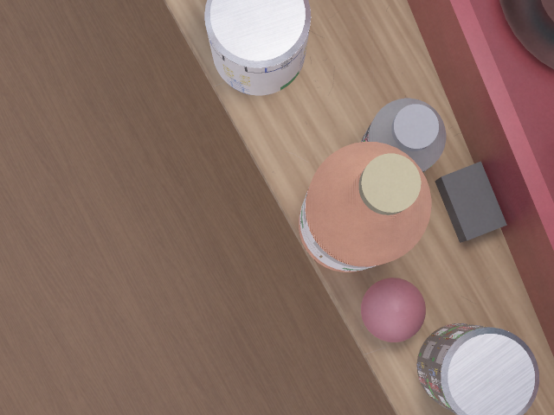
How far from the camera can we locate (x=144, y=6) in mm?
1617

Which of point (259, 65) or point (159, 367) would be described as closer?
point (259, 65)

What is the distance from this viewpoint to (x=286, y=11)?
0.74 meters

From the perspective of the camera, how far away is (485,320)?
2.725 ft

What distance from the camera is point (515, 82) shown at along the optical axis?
0.84 m

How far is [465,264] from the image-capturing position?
83.4 cm

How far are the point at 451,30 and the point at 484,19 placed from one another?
104 mm

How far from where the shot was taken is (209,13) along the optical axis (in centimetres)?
73.8

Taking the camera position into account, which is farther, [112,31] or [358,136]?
[112,31]

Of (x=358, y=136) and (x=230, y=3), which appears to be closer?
(x=230, y=3)

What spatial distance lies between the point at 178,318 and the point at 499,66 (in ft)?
2.78

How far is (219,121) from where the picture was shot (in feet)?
5.26

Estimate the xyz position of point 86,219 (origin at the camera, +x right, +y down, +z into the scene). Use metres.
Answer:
(-0.283, 0.017, 1.589)

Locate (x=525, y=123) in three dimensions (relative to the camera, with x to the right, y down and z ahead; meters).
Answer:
(0.196, -0.067, 0.841)

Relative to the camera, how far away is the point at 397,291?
0.79 m

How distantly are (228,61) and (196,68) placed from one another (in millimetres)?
875

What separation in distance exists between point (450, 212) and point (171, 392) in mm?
842
